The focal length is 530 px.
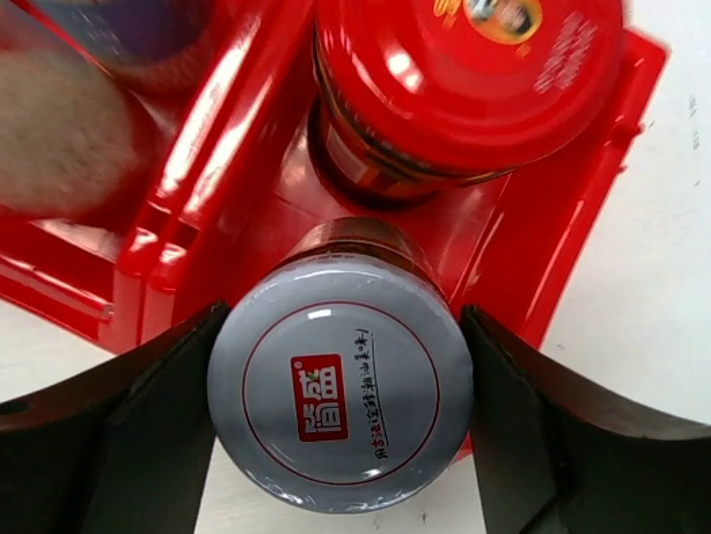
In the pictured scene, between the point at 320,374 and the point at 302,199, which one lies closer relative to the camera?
the point at 320,374

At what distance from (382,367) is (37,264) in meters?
0.147

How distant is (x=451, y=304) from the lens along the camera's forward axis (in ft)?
0.790

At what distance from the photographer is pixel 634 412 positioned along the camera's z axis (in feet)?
0.247

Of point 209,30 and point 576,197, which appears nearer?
point 576,197

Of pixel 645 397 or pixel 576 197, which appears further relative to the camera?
pixel 645 397

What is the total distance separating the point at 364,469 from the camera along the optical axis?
4.57 inches

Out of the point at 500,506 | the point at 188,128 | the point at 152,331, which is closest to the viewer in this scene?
the point at 500,506

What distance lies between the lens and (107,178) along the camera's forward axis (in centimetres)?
20.4

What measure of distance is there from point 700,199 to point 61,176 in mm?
282

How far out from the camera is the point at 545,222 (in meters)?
0.186

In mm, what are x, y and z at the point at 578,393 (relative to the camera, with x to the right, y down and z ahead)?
(36, 20, 84)

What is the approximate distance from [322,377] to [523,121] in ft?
0.219

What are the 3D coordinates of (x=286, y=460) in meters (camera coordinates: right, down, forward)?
(-0.015, 0.042, 0.117)

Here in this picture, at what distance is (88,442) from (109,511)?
14 millimetres

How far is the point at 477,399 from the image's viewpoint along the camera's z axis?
0.397 feet

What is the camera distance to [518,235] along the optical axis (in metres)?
0.203

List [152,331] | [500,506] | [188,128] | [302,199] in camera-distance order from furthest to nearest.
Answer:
[302,199], [152,331], [188,128], [500,506]

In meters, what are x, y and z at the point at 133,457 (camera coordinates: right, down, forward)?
(-0.036, 0.031, 0.088)

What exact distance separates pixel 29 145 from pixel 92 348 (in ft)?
0.303

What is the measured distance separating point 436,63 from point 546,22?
25mm

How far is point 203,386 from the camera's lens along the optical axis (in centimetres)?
12.2

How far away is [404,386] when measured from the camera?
0.113 meters
